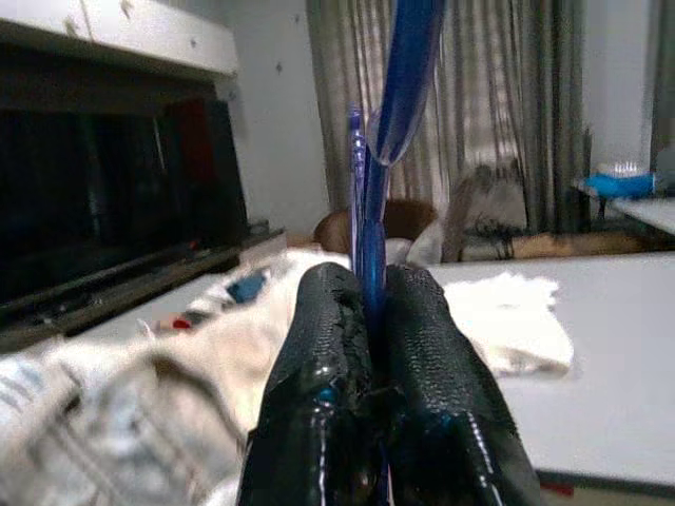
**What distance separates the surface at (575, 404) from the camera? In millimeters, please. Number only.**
435

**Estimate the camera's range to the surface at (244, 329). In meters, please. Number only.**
0.339

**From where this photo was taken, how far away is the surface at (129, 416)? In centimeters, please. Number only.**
24.1

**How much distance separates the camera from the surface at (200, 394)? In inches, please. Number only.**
10.7

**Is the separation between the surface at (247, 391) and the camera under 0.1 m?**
No.

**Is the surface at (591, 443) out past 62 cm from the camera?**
No.

